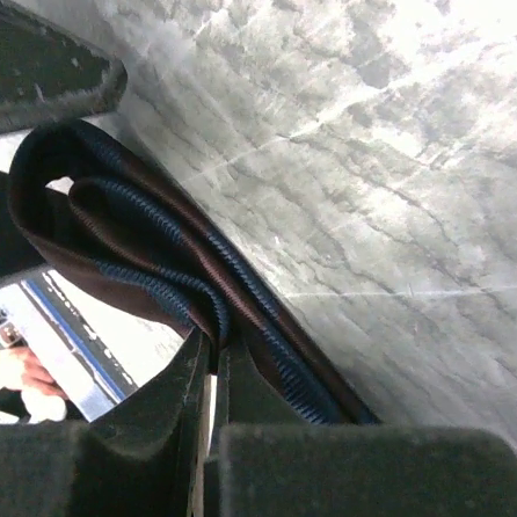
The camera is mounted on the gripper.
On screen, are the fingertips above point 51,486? yes
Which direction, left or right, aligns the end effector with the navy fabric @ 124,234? left
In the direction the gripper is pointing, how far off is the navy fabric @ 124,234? 0.5 inches
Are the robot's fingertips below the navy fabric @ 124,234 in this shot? yes
